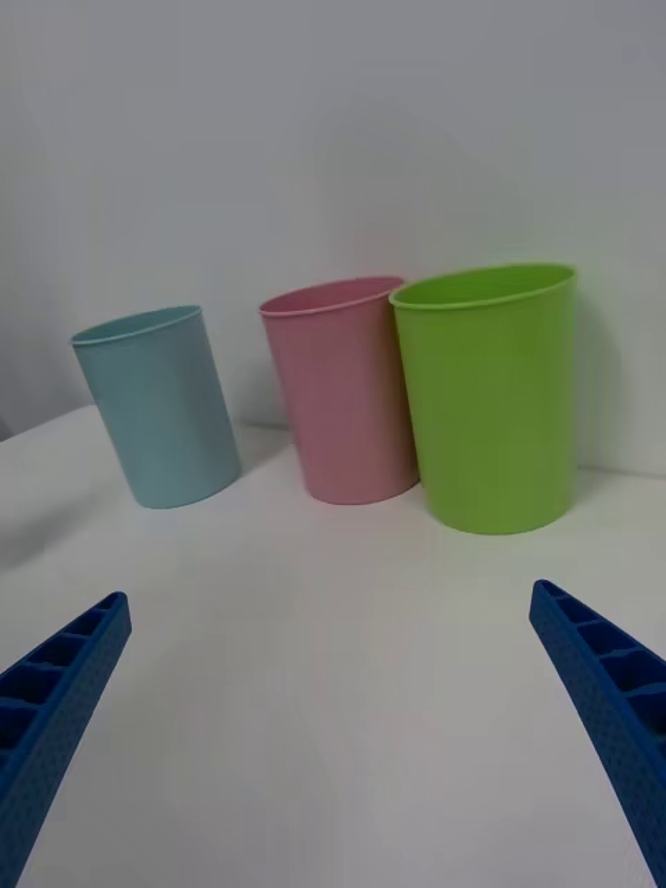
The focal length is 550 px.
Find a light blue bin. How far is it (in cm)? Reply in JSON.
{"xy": [160, 408], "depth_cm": 60.9}
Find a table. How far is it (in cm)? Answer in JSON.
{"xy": [335, 666], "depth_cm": 40.9}
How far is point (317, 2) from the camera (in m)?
0.495
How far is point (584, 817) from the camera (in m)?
0.291
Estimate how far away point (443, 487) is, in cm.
51.4
